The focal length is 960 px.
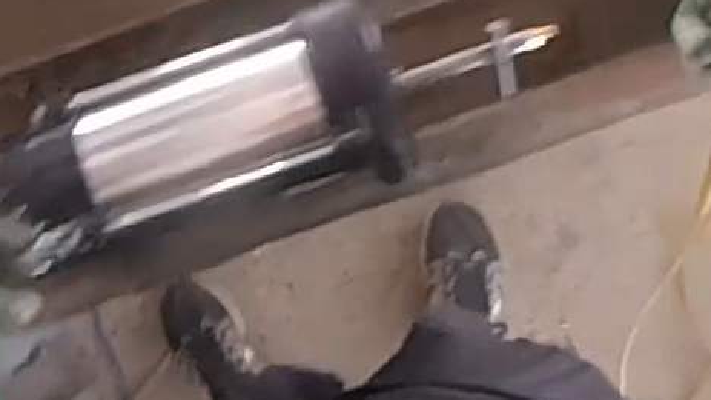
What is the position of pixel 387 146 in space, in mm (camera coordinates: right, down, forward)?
(17, -29, 526)

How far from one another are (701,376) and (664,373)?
0.223 ft

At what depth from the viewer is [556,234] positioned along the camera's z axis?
1.407 metres

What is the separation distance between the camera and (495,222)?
140.1 cm

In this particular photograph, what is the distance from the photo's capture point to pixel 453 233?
135.0 cm

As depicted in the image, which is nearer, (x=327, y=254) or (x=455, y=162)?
(x=455, y=162)

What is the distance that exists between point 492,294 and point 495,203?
140mm

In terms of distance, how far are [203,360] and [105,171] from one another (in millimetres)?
860

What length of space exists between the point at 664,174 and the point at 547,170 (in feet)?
0.526

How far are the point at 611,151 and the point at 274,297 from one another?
0.534 m

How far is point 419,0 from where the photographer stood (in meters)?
0.606

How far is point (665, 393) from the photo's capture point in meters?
1.326

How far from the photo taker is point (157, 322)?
1.402 metres

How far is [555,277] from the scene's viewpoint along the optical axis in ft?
4.603

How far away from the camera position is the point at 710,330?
53.77 inches

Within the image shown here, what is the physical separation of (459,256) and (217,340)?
1.160ft

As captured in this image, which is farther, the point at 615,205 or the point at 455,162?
the point at 615,205

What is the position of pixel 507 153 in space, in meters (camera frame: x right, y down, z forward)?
(0.095, -0.030, 0.612)

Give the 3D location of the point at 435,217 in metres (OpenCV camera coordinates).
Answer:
(0.112, 0.025, 1.367)

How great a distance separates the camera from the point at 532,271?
140.3 centimetres
